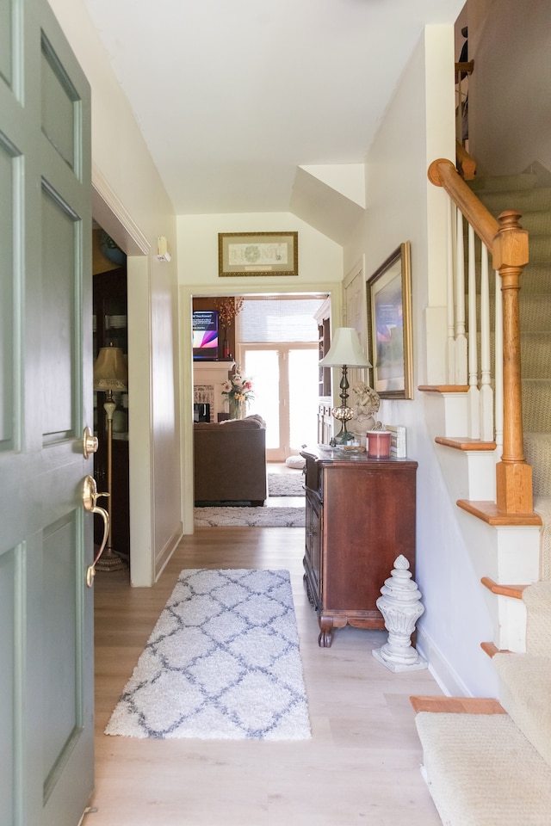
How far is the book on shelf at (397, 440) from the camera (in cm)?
237.2
